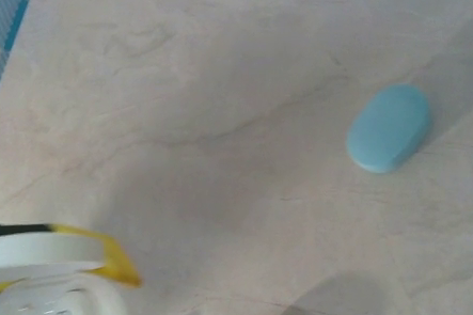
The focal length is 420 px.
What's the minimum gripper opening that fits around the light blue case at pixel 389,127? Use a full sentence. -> A gripper closing on the light blue case at pixel 389,127 needs an opening of about 5.9 centimetres.
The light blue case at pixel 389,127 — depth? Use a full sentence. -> The light blue case at pixel 389,127 appears at a camera distance of 27.1 centimetres.
